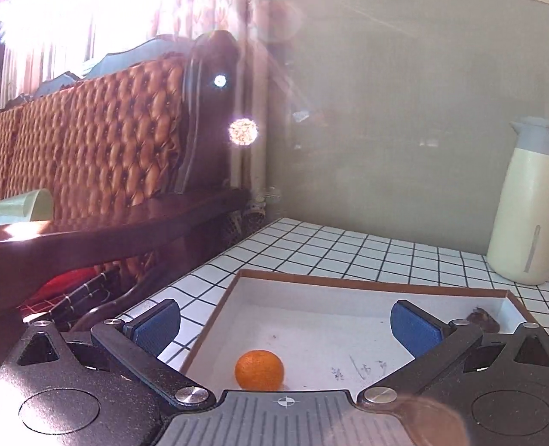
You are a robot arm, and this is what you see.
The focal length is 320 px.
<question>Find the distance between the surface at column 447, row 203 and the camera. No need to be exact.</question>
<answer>Approximately 57 centimeters</answer>
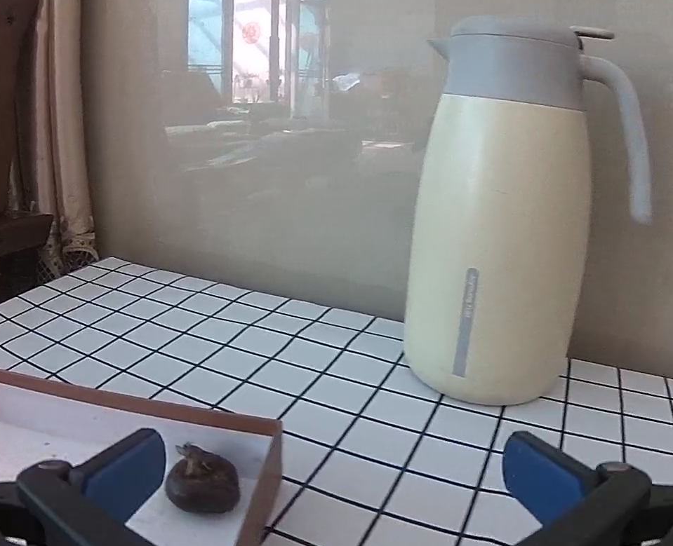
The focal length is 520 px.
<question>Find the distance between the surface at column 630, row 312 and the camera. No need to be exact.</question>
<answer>Approximately 43 centimeters</answer>
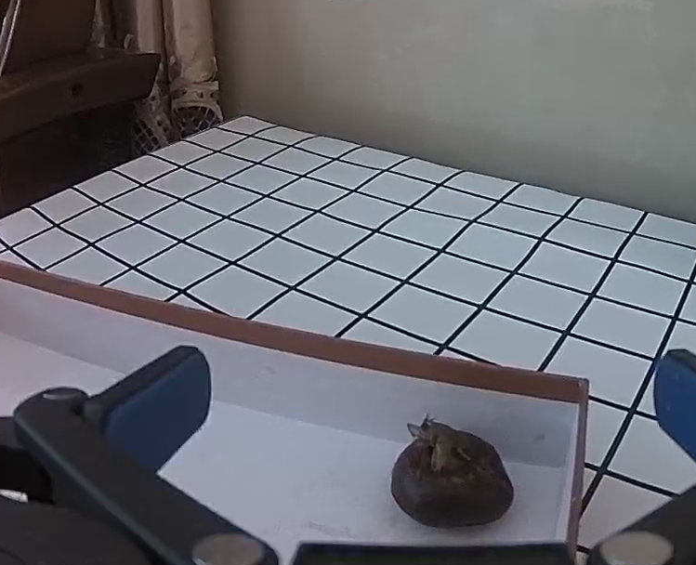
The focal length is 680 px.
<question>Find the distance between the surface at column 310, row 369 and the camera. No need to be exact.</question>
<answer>Approximately 27 centimeters</answer>
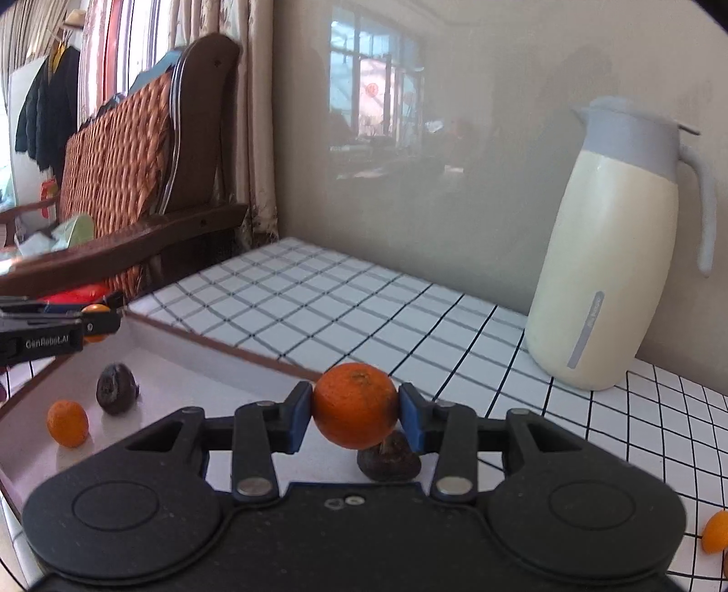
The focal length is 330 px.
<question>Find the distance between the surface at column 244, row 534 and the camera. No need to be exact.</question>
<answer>Approximately 4 centimeters</answer>
